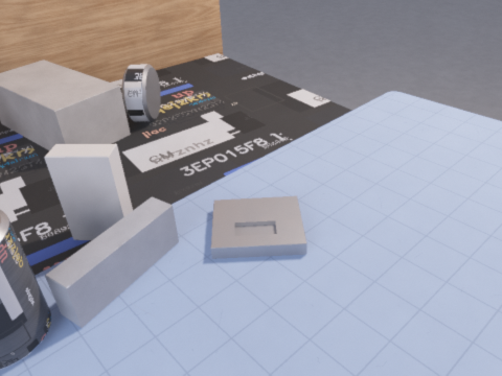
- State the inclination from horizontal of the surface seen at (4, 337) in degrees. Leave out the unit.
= 90
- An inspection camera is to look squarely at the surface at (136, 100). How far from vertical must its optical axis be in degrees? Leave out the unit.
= 82
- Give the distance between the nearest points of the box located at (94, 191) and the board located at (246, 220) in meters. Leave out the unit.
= 0.083
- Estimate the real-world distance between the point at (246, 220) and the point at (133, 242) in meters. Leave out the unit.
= 0.118
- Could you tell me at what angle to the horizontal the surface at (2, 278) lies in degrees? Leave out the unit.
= 90
